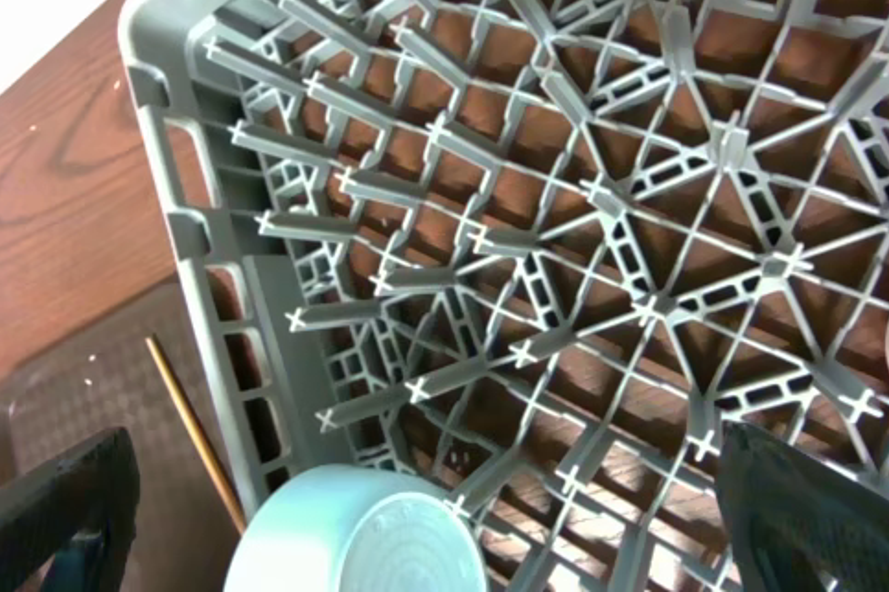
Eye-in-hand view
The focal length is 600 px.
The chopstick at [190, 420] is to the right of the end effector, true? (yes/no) no
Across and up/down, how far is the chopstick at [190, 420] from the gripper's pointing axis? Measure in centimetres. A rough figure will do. 18 cm to the left / 22 cm down
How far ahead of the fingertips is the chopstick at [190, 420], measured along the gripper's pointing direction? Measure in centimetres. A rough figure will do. approximately 27 cm
